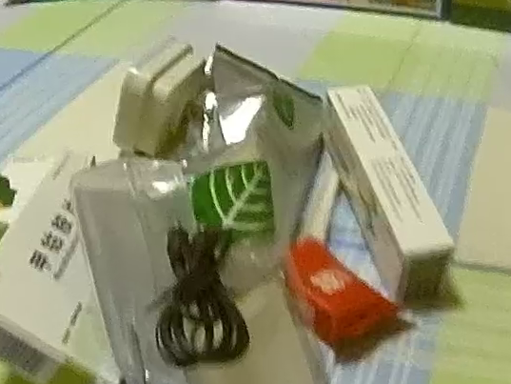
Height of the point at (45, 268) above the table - 47 mm
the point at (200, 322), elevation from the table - 79 mm
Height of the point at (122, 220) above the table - 74 mm
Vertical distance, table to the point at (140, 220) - 75 mm
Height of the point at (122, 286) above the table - 56 mm
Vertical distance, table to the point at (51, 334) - 39 mm
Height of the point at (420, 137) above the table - 0 mm
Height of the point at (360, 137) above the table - 46 mm
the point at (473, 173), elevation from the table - 0 mm
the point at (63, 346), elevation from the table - 36 mm
